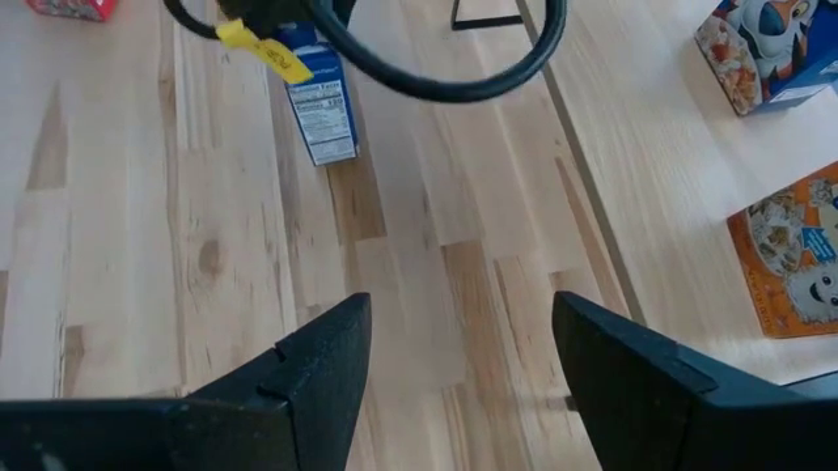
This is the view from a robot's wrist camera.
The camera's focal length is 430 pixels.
For the blue box at (766, 39) versus the orange cereal box at (783, 230), the item nearer the tool tip is the orange cereal box.
